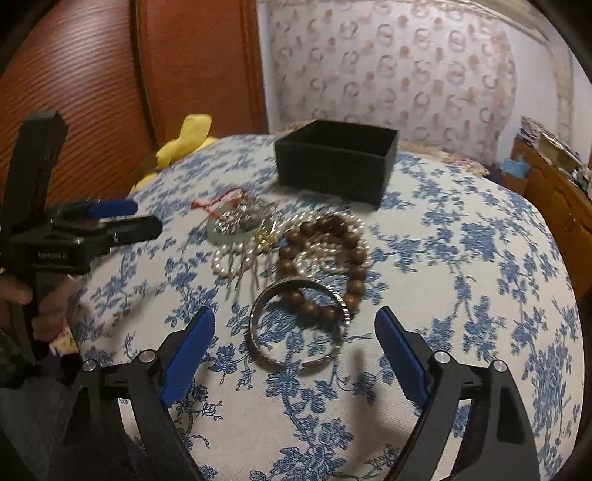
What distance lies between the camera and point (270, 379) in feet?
0.393

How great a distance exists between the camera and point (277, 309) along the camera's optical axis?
154mm

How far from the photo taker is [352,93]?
166.7cm

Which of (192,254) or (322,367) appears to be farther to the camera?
(192,254)

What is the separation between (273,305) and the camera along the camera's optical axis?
0.157m

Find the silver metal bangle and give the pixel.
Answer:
(299, 326)

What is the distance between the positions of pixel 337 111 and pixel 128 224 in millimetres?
2220

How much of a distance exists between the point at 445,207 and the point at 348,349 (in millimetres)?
208

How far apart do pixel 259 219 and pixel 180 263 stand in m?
0.086

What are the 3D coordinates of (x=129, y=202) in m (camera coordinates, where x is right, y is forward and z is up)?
(-0.181, 0.199, 0.051)

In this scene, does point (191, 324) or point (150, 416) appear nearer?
point (150, 416)

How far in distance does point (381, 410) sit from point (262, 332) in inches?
3.56

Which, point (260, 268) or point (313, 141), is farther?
point (313, 141)

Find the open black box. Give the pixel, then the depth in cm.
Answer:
[335, 162], 21.9 cm

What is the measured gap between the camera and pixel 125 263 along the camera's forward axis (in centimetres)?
20.1

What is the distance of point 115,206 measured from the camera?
0.609ft

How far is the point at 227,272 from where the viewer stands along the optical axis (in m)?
0.177

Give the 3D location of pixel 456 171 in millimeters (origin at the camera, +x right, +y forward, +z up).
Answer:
(262, 286, 128)

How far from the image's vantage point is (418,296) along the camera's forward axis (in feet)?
0.490
